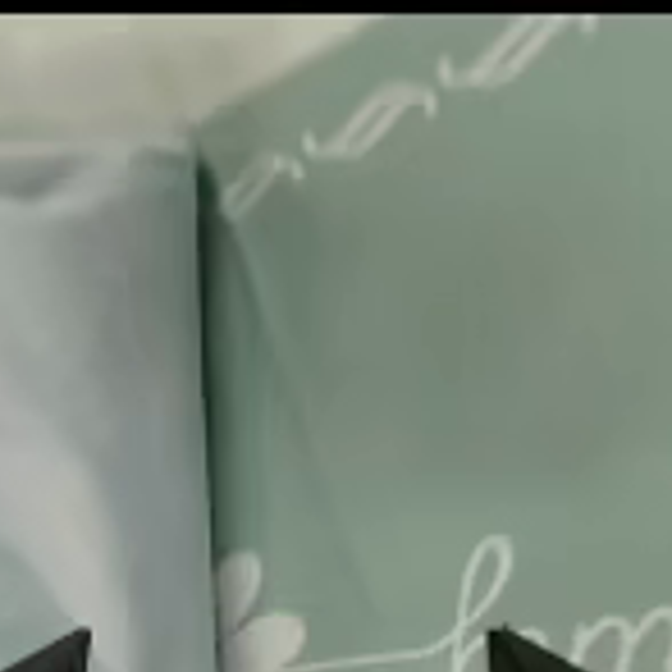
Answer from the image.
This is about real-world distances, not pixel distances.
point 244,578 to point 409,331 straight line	8.7 centimetres
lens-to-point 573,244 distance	20.7 centimetres
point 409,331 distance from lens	23.0 centimetres
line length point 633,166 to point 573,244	1.8 centimetres
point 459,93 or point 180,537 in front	point 459,93
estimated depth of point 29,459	28.7 centimetres
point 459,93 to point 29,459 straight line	15.5 centimetres
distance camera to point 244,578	27.3 centimetres
